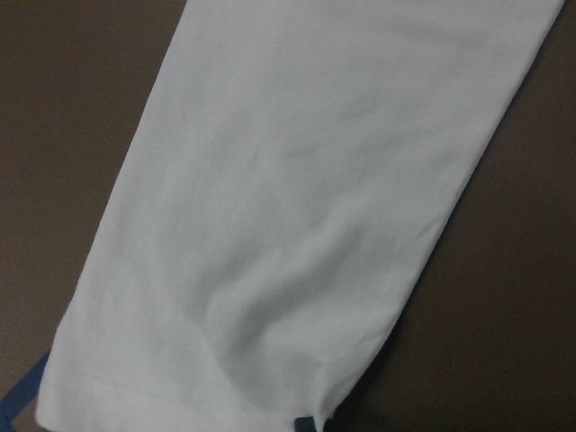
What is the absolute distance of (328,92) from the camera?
0.188 metres

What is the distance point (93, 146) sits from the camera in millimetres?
198

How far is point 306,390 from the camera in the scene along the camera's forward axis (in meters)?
0.158

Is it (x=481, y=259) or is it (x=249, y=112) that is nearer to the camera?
(x=481, y=259)

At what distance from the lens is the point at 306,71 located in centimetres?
19.2

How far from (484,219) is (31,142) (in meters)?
0.209

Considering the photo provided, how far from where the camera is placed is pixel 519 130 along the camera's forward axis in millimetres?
173

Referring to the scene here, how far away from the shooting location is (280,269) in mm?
171

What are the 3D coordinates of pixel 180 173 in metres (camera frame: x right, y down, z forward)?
(-0.049, -0.020, 0.188)

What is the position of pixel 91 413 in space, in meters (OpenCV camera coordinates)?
(-0.079, 0.078, 0.166)

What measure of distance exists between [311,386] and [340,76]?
0.133 metres

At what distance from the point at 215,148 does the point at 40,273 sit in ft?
0.312

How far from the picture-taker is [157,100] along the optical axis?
0.199 m

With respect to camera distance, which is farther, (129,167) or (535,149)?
(129,167)

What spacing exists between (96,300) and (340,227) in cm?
10.8

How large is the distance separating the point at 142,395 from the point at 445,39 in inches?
7.84

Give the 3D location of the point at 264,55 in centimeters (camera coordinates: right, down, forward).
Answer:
(-1.1, -7.7, 19.8)

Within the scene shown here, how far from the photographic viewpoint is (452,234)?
0.166 metres

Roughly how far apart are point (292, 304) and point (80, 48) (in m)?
0.168

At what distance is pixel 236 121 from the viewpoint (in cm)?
19.1

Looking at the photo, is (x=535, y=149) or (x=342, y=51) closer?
(x=535, y=149)
